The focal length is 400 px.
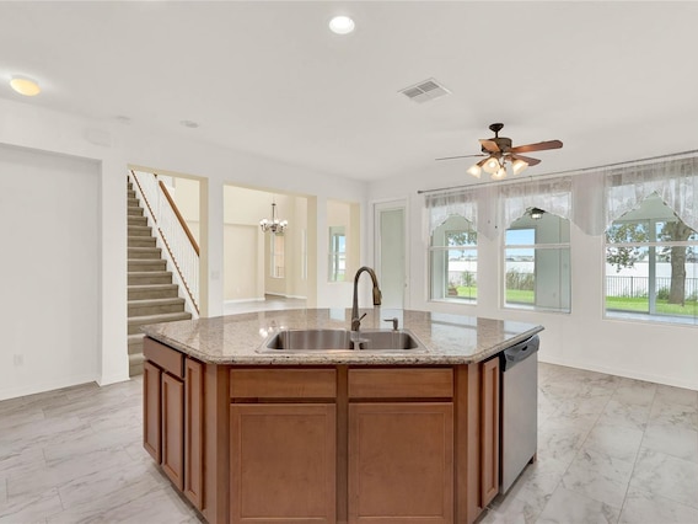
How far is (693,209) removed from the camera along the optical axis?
3.88m

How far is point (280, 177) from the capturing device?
5565 millimetres

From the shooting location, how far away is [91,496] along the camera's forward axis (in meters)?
2.12

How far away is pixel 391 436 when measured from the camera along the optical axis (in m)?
1.75

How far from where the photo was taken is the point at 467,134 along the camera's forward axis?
4.31 metres

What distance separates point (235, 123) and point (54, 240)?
81.5 inches

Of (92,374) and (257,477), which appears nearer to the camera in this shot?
(257,477)

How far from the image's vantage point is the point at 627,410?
11.1 ft

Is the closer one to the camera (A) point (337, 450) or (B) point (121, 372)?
(A) point (337, 450)

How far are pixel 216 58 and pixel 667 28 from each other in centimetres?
285

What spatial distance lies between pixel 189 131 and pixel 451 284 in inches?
160

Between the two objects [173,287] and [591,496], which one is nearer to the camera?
[591,496]

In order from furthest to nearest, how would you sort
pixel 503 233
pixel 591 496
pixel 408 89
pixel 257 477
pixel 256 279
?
1. pixel 256 279
2. pixel 503 233
3. pixel 408 89
4. pixel 591 496
5. pixel 257 477

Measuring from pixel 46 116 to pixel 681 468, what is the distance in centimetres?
556

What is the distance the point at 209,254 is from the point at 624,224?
15.6ft

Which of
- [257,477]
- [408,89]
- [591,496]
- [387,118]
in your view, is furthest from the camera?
[387,118]

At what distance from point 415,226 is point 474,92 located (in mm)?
3108

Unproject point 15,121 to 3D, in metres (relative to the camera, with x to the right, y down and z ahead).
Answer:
(-2.91, -1.23, 3.44)

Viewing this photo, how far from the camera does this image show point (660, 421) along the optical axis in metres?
3.14

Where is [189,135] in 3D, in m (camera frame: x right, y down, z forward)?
(-1.76, -1.39, 4.38)

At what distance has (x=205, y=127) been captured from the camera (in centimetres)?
410

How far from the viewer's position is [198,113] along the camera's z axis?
3.74 m

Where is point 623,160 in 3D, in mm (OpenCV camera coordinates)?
(2989, -1103, 4332)
